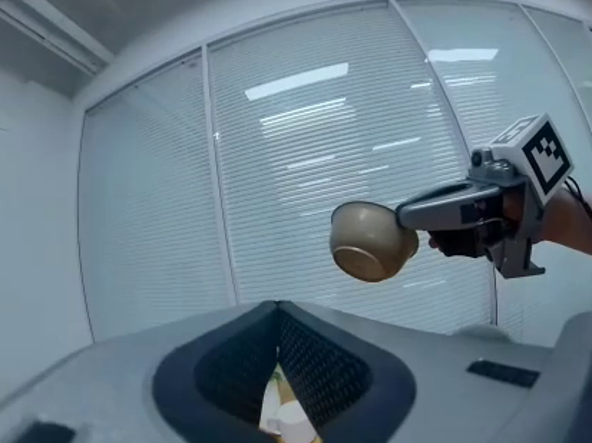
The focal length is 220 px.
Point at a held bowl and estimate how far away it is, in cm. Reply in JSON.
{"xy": [371, 240], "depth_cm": 20.1}
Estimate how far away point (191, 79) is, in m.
1.111
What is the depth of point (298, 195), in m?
0.882
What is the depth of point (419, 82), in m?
0.831
